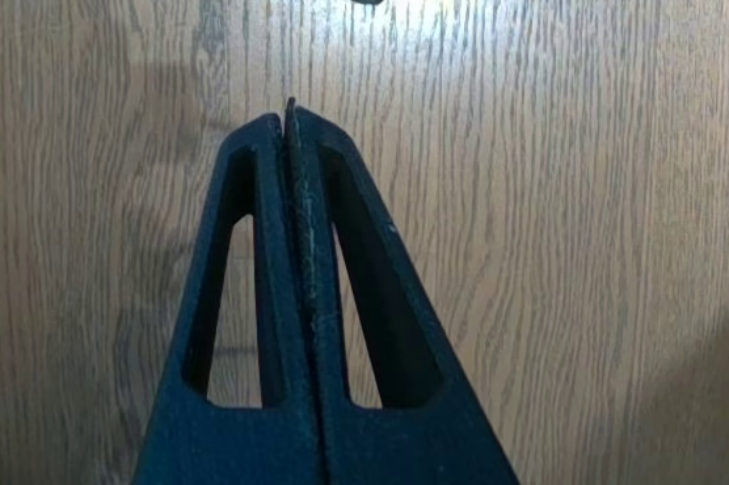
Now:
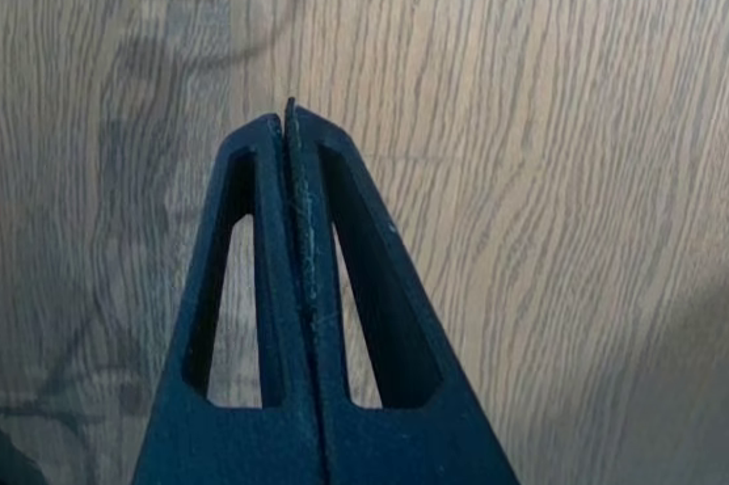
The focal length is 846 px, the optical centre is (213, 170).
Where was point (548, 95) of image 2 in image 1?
[502, 194]
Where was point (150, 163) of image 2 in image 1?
[165, 267]
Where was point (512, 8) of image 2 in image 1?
[462, 121]
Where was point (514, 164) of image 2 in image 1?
[481, 256]
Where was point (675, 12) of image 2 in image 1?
[598, 119]
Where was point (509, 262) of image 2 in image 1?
[487, 348]
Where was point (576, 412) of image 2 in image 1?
out of view
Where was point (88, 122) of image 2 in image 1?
[112, 233]
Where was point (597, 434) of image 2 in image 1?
out of view
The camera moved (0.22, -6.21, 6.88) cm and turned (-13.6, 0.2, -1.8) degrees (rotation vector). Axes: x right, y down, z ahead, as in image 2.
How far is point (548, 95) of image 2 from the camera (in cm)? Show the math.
Match in image 1: (502, 194)
Lens distortion: small
With the camera's turn undone = (502, 194) rotated by (13.6, -0.2, 1.8) degrees = (507, 0)
Shift in y = 0 − 95 = -95 px
Pixels from centre = 0 − 170 = -170 px
Depth = (focal length × move down − pixels from centre × move ahead) / shift = (846 × (-6.21) − (-170) × 6.88) / (-95) = (-5253.66 − (-1169.6)) / (-95) = -4084.06 / (-95) = 43.0 cm
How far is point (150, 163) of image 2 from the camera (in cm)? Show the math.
Match in image 1: (165, 267)
Lens distortion: small
With the camera's turn undone = (165, 267) rotated by (13.6, -0.2, 1.8) degrees = (162, 64)
Shift in y = 64 − 163 = -99 px
Pixels from centre = 64 − 170 = -106 px
Depth = (focal length × move down − pixels from centre × move ahead) / shift = (846 × (-6.21) − (-106) × 6.88) / (-99) = (-5253.66 − (-729.28)) / (-99) = -4524.38 / (-99) = 45.7 cm
